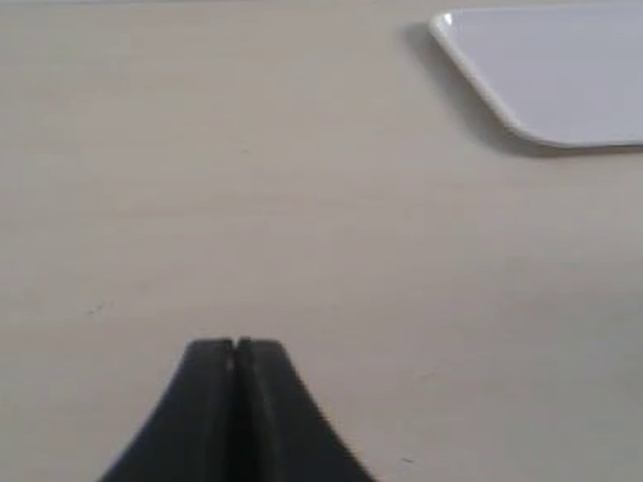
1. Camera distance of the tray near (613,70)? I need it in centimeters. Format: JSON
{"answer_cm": 49.4}
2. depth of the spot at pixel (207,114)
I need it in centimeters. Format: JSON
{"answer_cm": 42.6}
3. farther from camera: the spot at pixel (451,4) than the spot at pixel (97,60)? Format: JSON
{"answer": true}
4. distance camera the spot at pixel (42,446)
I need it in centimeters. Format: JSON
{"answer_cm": 26.6}
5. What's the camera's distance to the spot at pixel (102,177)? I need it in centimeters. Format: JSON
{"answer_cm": 37.6}
